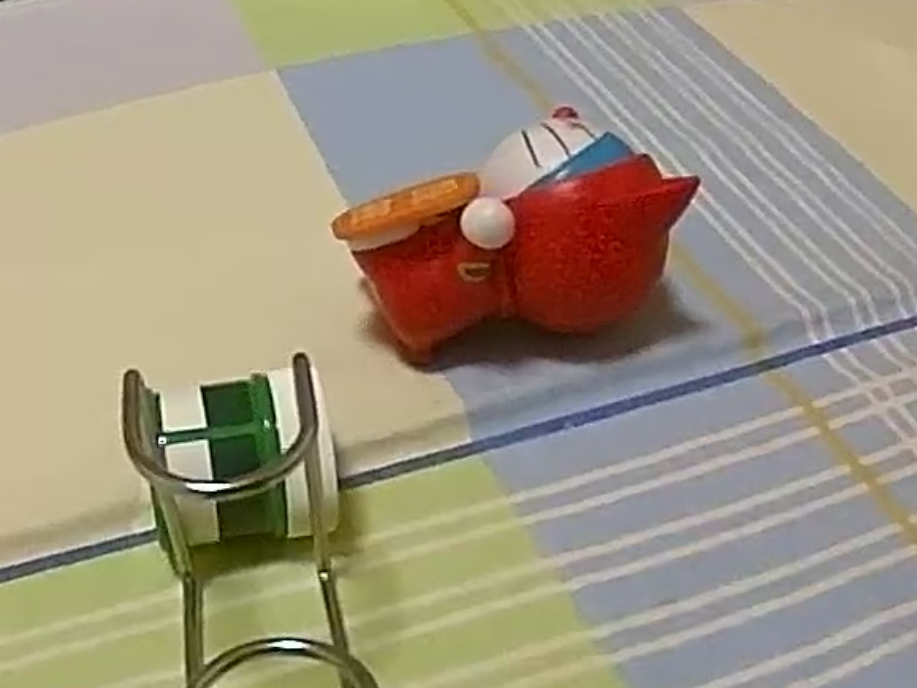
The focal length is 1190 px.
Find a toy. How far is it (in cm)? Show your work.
Pixel: (558, 233)
Edges: (382, 316), (668, 176)
Apparent span = √((668 - 382)² + (316 - 176)²) = 318 px
Physical span ≈ 6.6 cm
Distance = focal length · physical span / apparent span = 1190 · 6.6 / 318 = 24.7 cm
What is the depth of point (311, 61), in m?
0.35
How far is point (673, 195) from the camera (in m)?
0.23
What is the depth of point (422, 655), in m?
0.20
